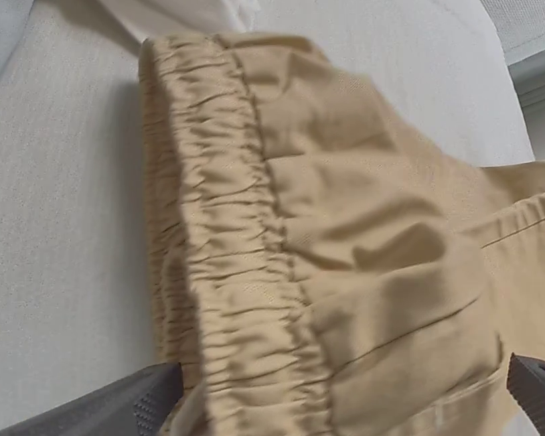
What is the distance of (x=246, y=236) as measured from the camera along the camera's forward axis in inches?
4.07

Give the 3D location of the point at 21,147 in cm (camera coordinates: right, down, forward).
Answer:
(-8.4, -2.1, 10.4)

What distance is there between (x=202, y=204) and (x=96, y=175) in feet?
0.15

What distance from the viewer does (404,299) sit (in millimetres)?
88

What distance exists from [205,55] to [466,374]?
0.431 ft

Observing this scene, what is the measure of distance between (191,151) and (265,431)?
0.262ft

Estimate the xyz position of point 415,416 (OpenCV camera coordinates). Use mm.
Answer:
(38, 57, 85)

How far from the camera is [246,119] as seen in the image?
0.11 meters

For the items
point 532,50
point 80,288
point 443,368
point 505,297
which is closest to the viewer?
point 443,368

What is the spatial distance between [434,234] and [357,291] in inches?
1.36

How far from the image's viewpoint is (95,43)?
125mm

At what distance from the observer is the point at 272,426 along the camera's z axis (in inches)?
3.23

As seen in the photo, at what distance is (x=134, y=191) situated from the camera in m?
0.13

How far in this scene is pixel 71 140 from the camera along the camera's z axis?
115mm

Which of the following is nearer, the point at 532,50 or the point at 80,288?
the point at 80,288

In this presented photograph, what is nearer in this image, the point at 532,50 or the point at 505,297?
the point at 505,297

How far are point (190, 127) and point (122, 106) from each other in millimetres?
44

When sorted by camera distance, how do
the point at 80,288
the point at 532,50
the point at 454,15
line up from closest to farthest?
1. the point at 80,288
2. the point at 454,15
3. the point at 532,50

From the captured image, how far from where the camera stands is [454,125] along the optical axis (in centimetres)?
37.9

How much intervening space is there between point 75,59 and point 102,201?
0.06 metres

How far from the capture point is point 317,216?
0.11m

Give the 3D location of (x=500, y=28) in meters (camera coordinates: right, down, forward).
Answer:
(1.079, -0.924, 1.305)
